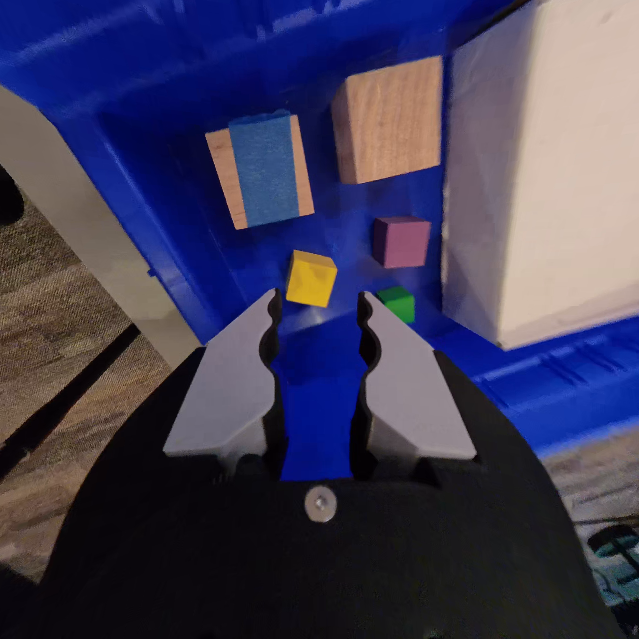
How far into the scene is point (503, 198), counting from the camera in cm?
roughly 12.7cm
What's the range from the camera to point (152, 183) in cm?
roughly 11.8cm
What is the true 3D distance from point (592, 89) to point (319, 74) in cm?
roughly 11.4cm
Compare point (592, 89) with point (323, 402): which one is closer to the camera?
point (592, 89)
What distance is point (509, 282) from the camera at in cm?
roughly 14.2cm
